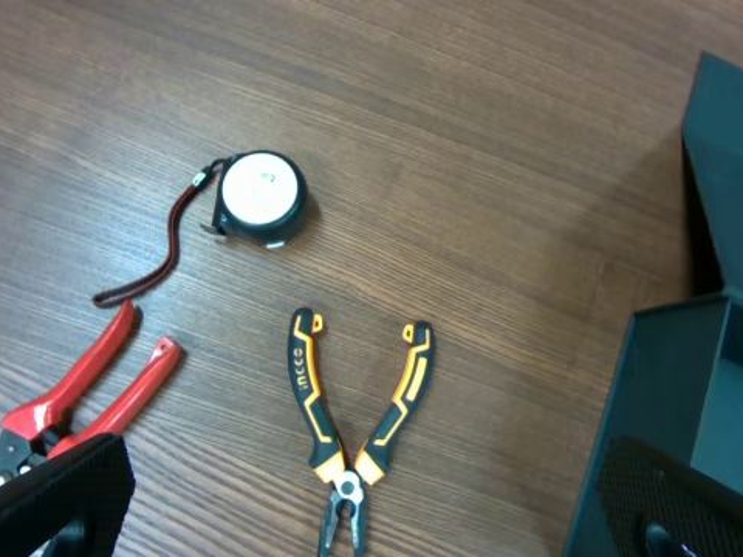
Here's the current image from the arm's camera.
What's the lateral misalignment of the orange-and-black pliers @ (373, 458) relative to the jaws? Give it in cm. Just the number. Use signs: + is right. 0.3
What's the lateral misalignment of the red pliers @ (36, 438) relative to the jaws? Give it in cm. Just the number. Count right as positive. -18.5
Please report the distance between the lens and the orange-and-black pliers @ (373, 458). Give it in cm. Just the number. 29.3
fingertips to the red pliers @ (36, 438), forward component along the tool axis only? Give it in cm. Just the number. 13.9
